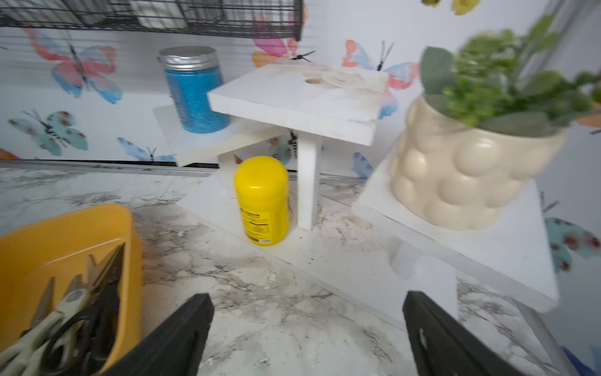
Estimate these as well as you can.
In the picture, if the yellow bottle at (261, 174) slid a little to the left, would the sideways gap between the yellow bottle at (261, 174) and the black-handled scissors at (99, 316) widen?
no
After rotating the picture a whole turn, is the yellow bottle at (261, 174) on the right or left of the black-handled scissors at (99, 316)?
right
